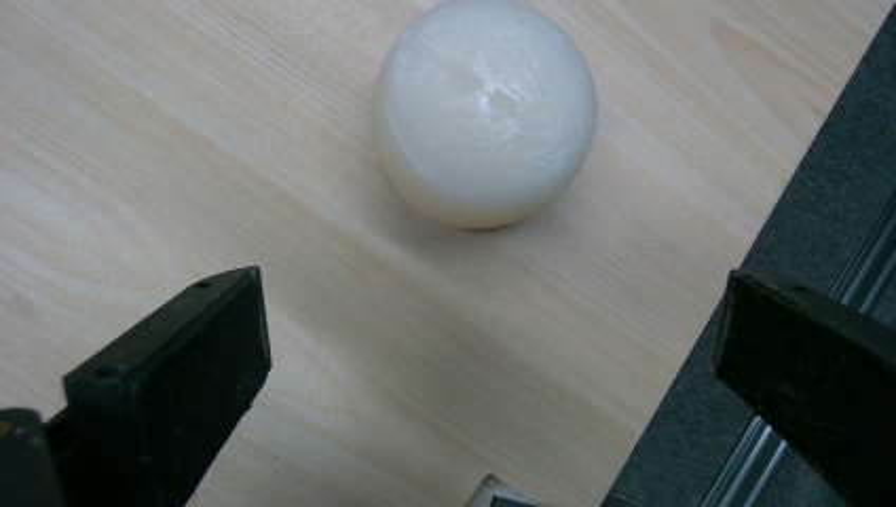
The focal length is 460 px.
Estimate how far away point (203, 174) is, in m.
0.150
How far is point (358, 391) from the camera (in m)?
0.153
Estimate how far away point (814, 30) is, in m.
0.181
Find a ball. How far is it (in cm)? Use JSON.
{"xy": [487, 108], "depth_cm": 12.2}
